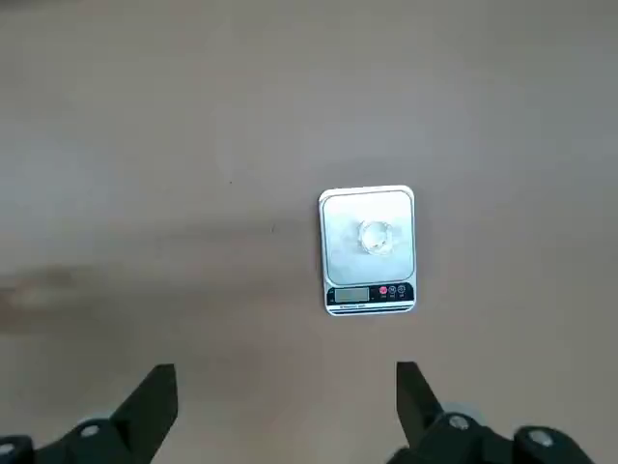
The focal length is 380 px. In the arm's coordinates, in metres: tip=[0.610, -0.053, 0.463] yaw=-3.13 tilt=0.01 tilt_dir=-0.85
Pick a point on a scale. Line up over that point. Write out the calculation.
Scale: pixel (368, 221)
Going straight down, the gripper lands at: (307, 237)
Error right in the image: about 0.092 m
Error up in the image: about 0.026 m
Image right, in the arm's axes = (cos(yaw), sin(yaw)) = (cos(-3.13), sin(-3.13)) = (-1.000, -0.012)
Image up, in the arm's axes = (-sin(yaw), cos(yaw)) = (0.012, -1.000)
Move = error right * image right + error up * image up = 0.092 * (-1.000, -0.012) + 0.026 * (0.012, -1.000) = (-0.092, -0.027) m
Goal = tip + move = (0.610, -0.053) + (-0.092, -0.027) = (0.518, -0.080) m
Length of the move = sqrt((-0.092)^2 + (-0.027)^2) = 0.096 m
Lined up already (within 0.02 m)? 0.096 >= 0.02, so no
